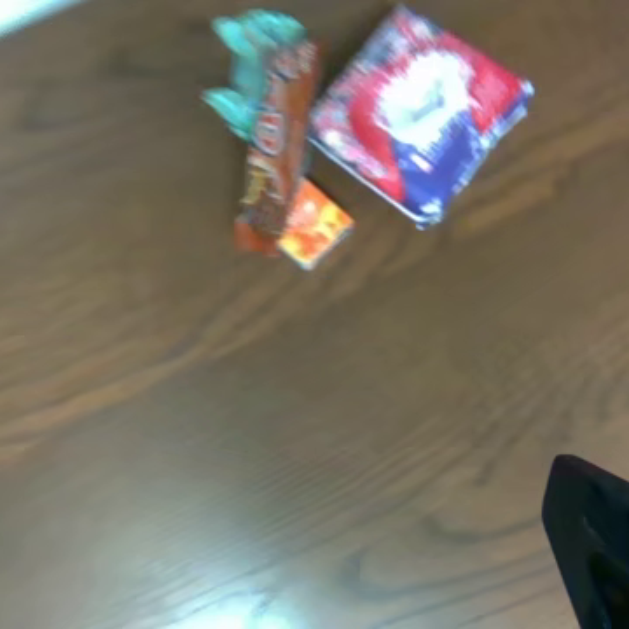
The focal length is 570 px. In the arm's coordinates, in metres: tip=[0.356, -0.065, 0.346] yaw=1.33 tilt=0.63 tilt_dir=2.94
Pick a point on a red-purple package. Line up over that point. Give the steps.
Red-purple package: at (420, 105)
Where the gripper would land: (258, 449)
Error right in the image ≈ 0.121 m
Error up in the image ≈ 0.251 m
Image right, in the arm's axes = (cos(yaw), sin(yaw)) = (cos(1.33), sin(1.33)) = (0.238, 0.971)
Image up, in the arm's axes = (-sin(yaw), cos(yaw)) = (-0.971, 0.238)
Move = error right * image right + error up * image up = 0.121 * (0.238, 0.971) + 0.251 * (-0.971, 0.238) = (-0.215, 0.177) m
New position = tip + move = (0.356, -0.065) + (-0.215, 0.177) = (0.141, 0.112) m
Length of the move = sqrt((-0.215)^2 + 0.177^2) = 0.278 m
Lined up before moving (within 0.02 m)? 0.278 >= 0.02, so no
